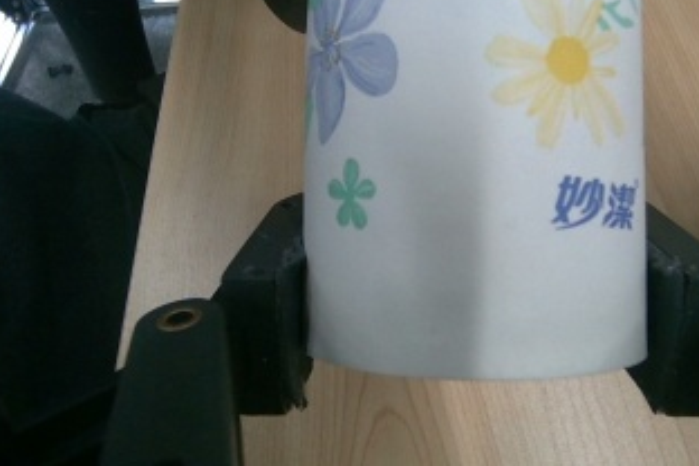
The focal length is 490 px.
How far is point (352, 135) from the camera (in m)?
0.07
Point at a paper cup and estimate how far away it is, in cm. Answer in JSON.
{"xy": [476, 187], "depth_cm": 6.3}
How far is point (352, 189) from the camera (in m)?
0.07
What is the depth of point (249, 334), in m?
0.07
